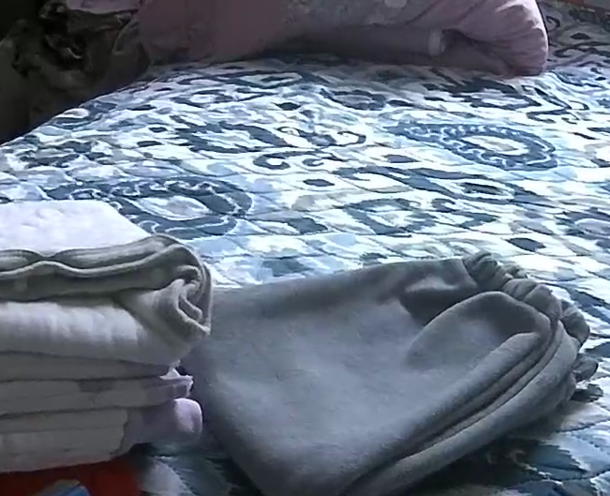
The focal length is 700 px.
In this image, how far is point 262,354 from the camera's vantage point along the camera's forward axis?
0.407 m

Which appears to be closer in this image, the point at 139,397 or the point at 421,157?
the point at 139,397

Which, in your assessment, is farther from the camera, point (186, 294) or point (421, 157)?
point (421, 157)

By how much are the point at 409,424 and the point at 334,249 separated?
27.2 centimetres

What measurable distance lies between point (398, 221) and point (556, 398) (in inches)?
10.71

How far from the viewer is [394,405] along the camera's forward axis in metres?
0.369

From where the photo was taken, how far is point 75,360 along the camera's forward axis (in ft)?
1.005

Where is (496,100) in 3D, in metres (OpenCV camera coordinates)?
(0.276, -0.219, 0.981)

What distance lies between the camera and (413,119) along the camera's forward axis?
88.7cm

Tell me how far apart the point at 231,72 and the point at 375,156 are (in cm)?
37.3

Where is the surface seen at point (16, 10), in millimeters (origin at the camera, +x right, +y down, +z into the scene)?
(-792, -673, 1745)

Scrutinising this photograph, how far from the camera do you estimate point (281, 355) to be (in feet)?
1.341

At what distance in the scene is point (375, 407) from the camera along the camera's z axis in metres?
0.371

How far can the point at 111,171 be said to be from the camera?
0.722 m

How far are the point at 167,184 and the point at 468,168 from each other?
33.0 centimetres

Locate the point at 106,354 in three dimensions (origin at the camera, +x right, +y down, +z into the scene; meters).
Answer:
(-0.092, 0.048, 0.310)

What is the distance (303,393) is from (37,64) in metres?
1.304

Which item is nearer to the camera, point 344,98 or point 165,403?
point 165,403

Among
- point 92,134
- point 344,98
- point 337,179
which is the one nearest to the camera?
point 337,179

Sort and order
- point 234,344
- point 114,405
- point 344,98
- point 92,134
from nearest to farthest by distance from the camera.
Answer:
point 114,405 < point 234,344 < point 92,134 < point 344,98

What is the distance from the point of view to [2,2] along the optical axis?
1.750 m

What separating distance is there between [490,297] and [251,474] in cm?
19.5

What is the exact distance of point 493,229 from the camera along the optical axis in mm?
635
